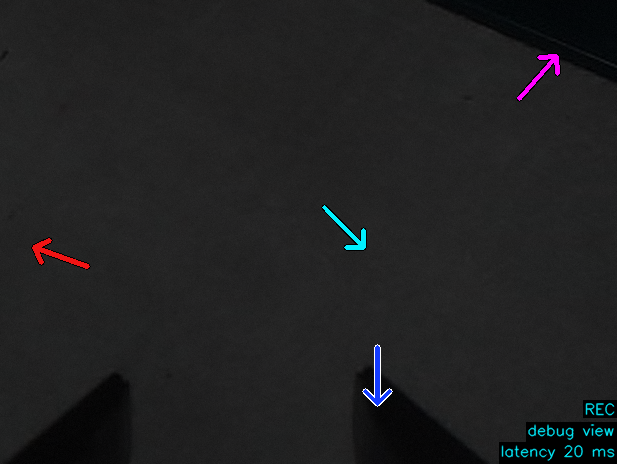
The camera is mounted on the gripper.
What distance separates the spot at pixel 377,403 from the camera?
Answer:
Roughly 112 mm from the viewpoint.
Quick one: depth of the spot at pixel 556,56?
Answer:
Close to 329 mm.
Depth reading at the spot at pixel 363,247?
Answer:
Roughly 320 mm from the viewpoint.
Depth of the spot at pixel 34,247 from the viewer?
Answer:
It's about 350 mm away.
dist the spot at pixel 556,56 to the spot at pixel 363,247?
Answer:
Estimated: 96 mm.
